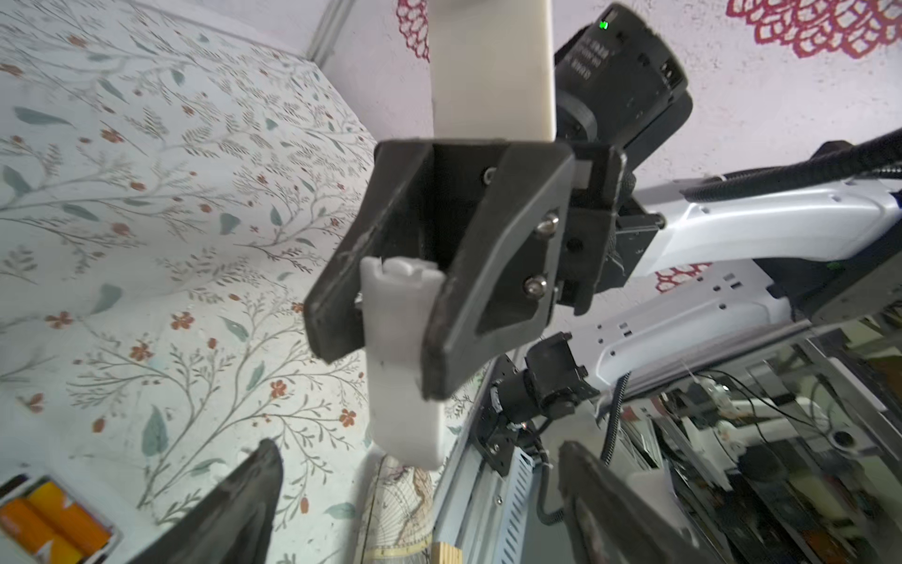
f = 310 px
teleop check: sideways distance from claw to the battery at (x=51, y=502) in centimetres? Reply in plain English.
Compared with the fingertips, the battery at (x=51, y=502) sits off to the side by 19.7 centimeters left.
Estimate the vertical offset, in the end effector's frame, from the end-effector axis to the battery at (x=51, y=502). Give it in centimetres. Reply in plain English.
In the tool frame, the up-or-down offset from the tool line to the battery at (x=51, y=502) is 8.8 centimeters down.
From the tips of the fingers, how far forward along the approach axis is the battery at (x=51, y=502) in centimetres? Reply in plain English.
The axial distance from the jaws to the battery at (x=51, y=502) is 4.1 centimeters.
